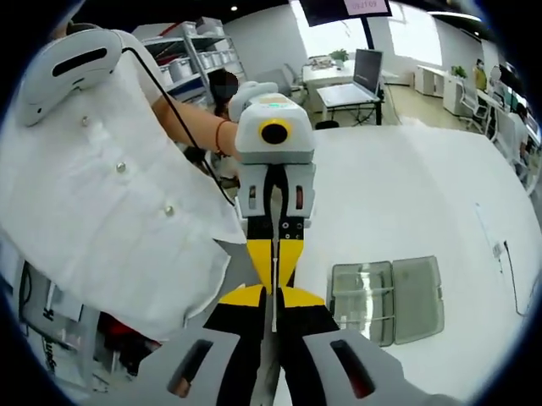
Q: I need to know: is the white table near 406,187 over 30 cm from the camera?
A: Yep
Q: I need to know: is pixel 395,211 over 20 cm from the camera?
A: Yep
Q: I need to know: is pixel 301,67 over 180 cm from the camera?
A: Yep
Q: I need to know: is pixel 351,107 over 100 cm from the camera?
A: Yep
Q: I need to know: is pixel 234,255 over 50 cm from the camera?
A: Nope
